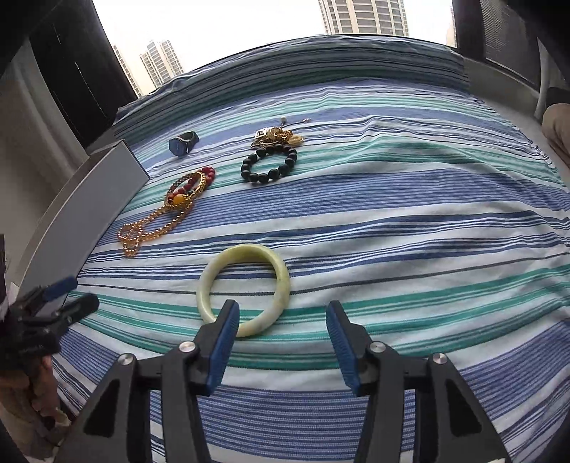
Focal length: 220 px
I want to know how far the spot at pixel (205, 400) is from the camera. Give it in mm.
Approximately 124 mm
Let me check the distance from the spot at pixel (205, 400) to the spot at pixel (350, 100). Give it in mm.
Approximately 478 mm
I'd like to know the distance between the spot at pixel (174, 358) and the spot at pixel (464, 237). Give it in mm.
Approximately 217 mm
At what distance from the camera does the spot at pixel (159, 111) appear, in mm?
Approximately 520 mm
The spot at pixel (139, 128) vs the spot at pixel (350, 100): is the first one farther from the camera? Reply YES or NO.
YES
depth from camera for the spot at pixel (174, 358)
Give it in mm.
Approximately 67 mm
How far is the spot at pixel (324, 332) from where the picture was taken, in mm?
Approximately 137 mm
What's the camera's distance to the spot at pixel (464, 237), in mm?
Approximately 142 mm
